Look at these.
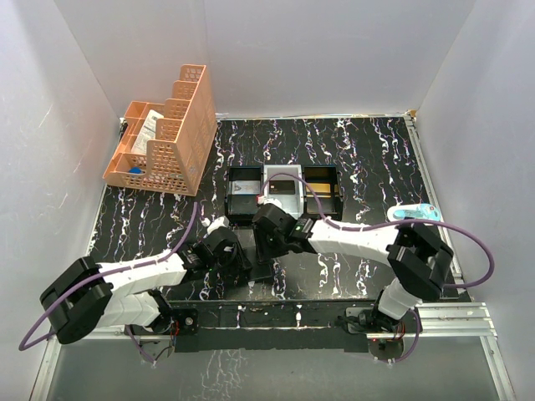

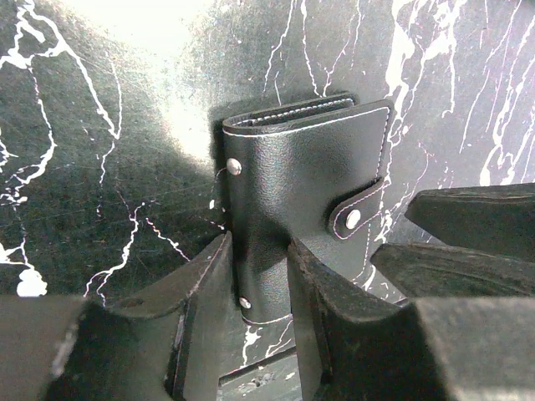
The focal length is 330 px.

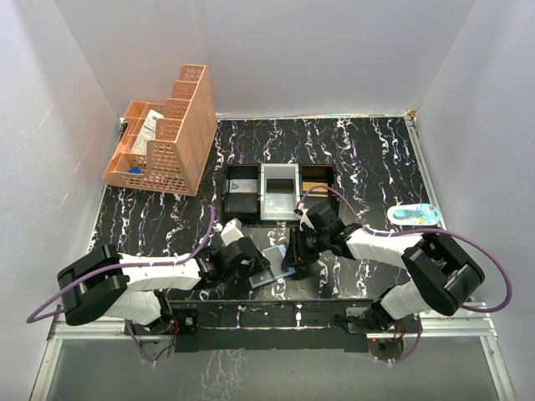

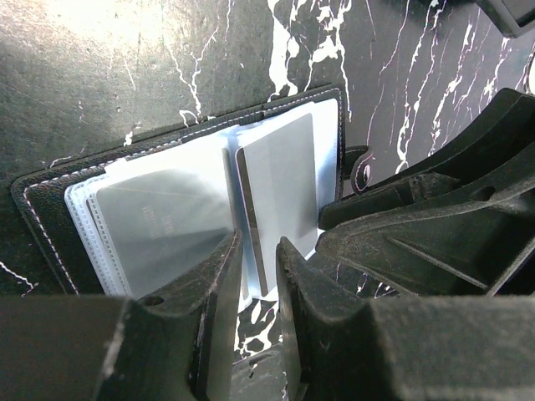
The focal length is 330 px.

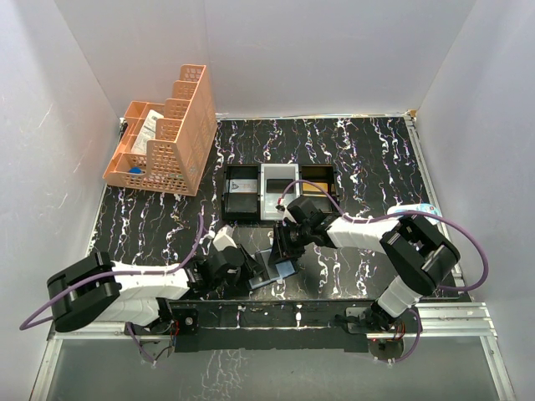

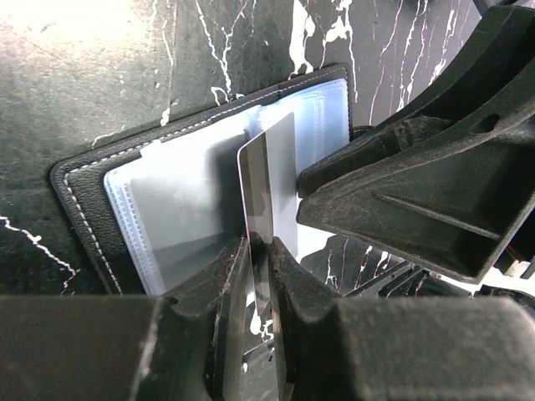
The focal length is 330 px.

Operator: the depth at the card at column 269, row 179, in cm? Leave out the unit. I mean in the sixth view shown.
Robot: 15.1
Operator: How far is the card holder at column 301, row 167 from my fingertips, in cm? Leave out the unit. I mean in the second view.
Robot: 4.2
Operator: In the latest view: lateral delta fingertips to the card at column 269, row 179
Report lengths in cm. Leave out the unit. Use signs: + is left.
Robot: -0.5
